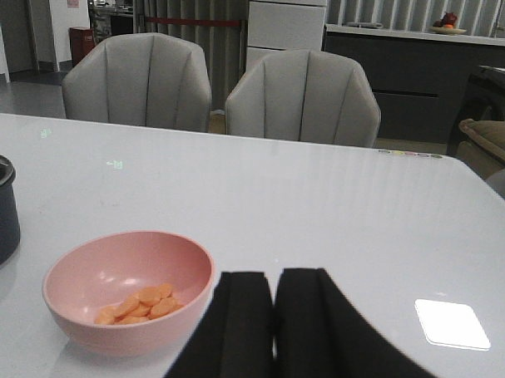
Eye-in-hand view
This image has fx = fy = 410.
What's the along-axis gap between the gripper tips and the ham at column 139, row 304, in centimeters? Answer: Around 20.9 cm to go.
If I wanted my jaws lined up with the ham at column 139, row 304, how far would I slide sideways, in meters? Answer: It comes to 0.116 m to the left.
